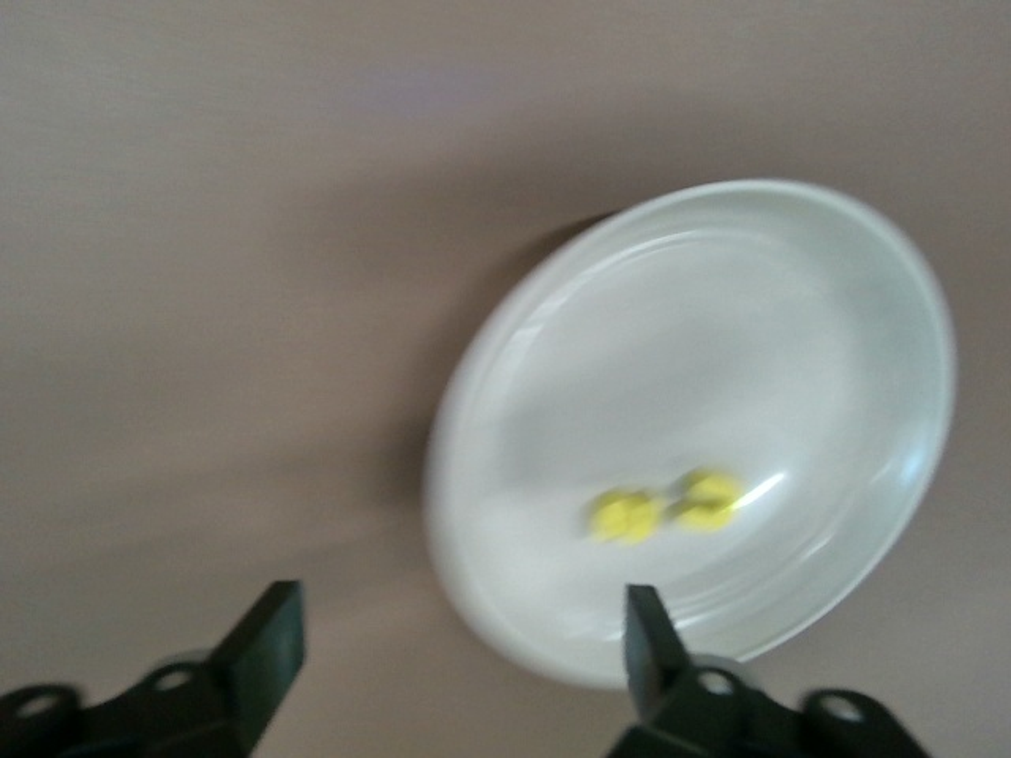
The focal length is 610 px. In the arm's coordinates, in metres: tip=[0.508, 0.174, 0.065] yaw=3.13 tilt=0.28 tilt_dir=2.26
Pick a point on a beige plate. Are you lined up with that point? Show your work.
Beige plate: pixel (522, 394)
Spot straight below the gripper: (450, 512)
Error right in the image ≈ 0.028 m
Error up in the image ≈ 0.037 m
Image right, in the arm's axes = (cos(yaw), sin(yaw)) = (cos(3.13), sin(3.13)) = (-1.000, 0.012)
Image up, in the arm's axes = (-sin(yaw), cos(yaw)) = (-0.012, -1.000)
Move = error right · image right + error up · image up = 0.028 · (-1.000, 0.012) + 0.037 · (-0.012, -1.000) = (-0.028, -0.037) m
New position = tip + move = (0.508, 0.174) + (-0.028, -0.037) = (0.480, 0.137) m
Length of the move = √((-0.028)² + (-0.037)²) = 0.046 m
Lined up (within 0.02 m)? 0.046 ≥ 0.02, so no
